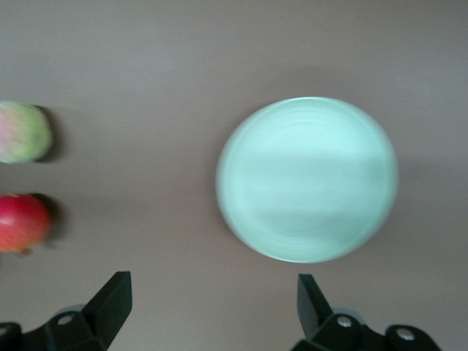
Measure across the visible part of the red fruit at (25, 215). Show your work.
True size ≈ 8.1 cm
Edges: (25, 194), (25, 253)
Size in pixels = 253 − 194 = 59 px
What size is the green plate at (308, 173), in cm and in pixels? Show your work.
True size ≈ 24.9 cm
Edges: (216, 179), (396, 179)
Size in pixels = 396 − 216 = 180 px
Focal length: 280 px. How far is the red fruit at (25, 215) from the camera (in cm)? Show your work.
Distance from the camera = focal length × true size ÷ size in pixels = 280 × 8.1 ÷ 59 = 38.4 cm
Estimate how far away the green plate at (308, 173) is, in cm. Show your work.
Distance from the camera = focal length × true size ÷ size in pixels = 280 × 24.9 ÷ 180 = 38.7 cm
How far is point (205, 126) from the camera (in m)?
0.388
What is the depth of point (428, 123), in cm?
37.3
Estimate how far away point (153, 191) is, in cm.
41.1
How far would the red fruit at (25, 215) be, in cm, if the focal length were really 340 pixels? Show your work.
Distance from the camera = focal length × true size ÷ size in pixels = 340 × 8.1 ÷ 59 = 46.7 cm
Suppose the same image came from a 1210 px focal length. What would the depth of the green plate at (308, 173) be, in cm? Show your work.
Distance from the camera = focal length × true size ÷ size in pixels = 1210 × 24.9 ÷ 180 = 167.4 cm
